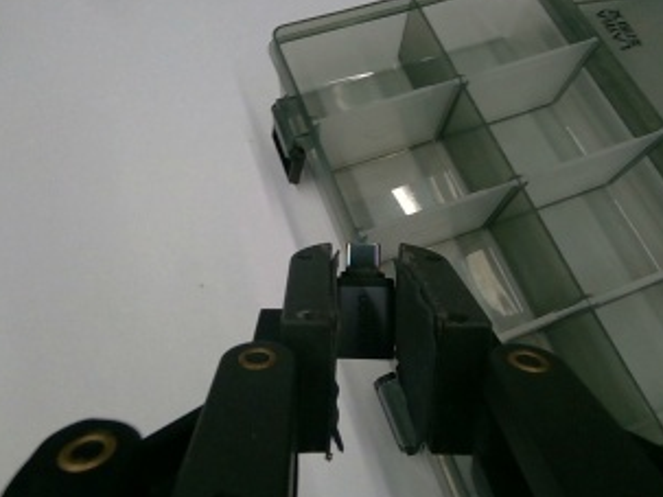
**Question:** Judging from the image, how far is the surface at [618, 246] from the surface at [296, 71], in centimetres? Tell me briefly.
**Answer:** My estimate is 16.3 cm.

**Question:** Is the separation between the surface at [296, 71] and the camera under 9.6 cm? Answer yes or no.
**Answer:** No.

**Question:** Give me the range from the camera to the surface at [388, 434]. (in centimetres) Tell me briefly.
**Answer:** Its depth is about 18.1 cm.

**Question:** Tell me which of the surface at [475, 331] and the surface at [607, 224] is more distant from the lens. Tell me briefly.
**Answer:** The surface at [607, 224].

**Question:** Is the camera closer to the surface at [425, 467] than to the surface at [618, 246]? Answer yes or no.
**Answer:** Yes.

